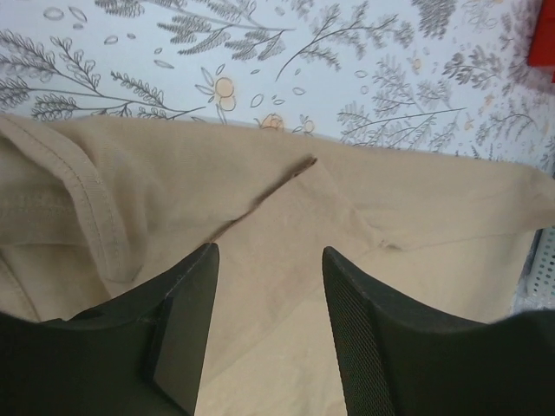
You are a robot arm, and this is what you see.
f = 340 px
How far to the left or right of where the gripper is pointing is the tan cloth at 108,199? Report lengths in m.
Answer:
0.065 left
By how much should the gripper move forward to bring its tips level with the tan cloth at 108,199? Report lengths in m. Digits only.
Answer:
0.010
